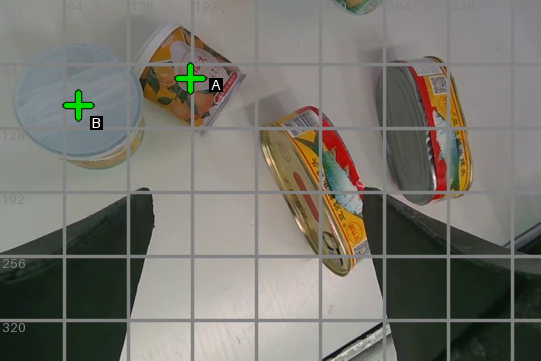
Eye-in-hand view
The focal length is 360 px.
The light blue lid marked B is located 0.140 meters from the end effector's fingertips.
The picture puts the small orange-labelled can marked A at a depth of 0.266 meters.
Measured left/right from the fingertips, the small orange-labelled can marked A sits 0.050 meters to the left.
